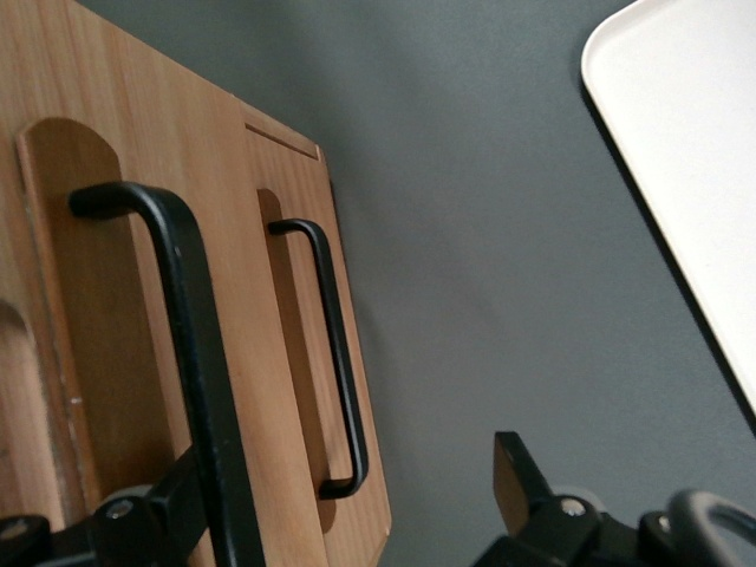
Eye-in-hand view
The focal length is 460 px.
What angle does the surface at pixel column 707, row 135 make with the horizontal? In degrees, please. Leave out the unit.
1
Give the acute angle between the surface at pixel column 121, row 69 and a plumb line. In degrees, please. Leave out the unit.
0
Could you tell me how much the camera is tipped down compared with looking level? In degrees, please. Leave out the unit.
73
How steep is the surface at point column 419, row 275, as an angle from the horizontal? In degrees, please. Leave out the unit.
0
